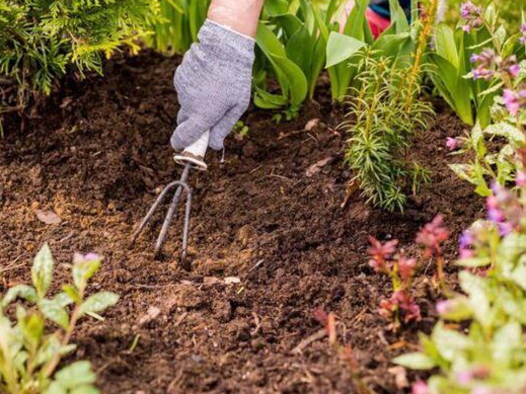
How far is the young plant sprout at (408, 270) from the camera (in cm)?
148.4
